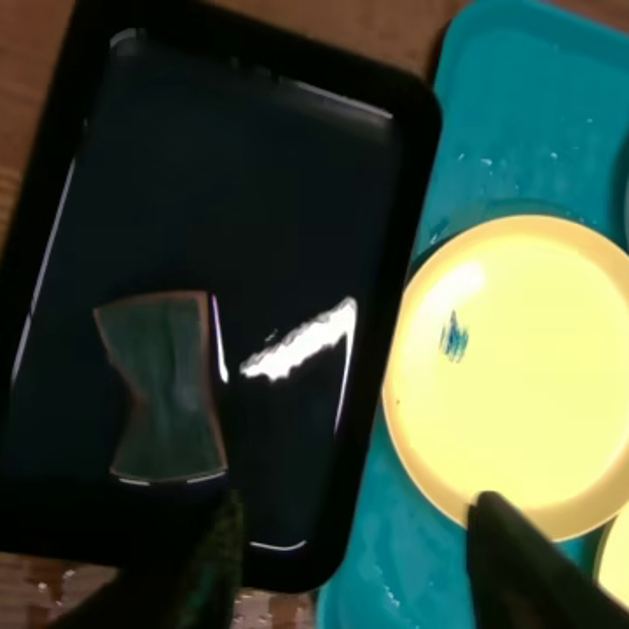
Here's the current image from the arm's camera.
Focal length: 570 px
**Question:** How far forward, along the gripper's axis, is the grey-green sponge at pixel (161,388) from the tips of the jaws in centimeters? Roughly is fine. Use a full sentence.
**Answer:** Ignoring sideways offset, the grey-green sponge at pixel (161,388) is ahead of the fingertips along the gripper's axis by 16 cm.

**Question:** In which direction and by how much should the end effector translate sideways to align with the black tray at pixel (233,193) in centimeters? Roughly is fine. Use a full sentence.
**Answer:** Seen from the wrist camera, the black tray at pixel (233,193) is offset from the fingertips by 7 cm left.

**Question:** The grey-green sponge at pixel (161,388), left or right of the fingertips, and how much in centimeters? Roughly is fine. Use a full sentence.
**Answer:** For the fingers to line up with the grey-green sponge at pixel (161,388), the hand should shift 9 cm left.

**Question:** Estimate how much forward motion is left before the fingertips draw level with the black tray at pixel (233,193). Give it in centimeters. Roughly is fine. Use a full sentence.
**Answer:** The gripper's remaining advance to be level with the black tray at pixel (233,193) is 24 cm.

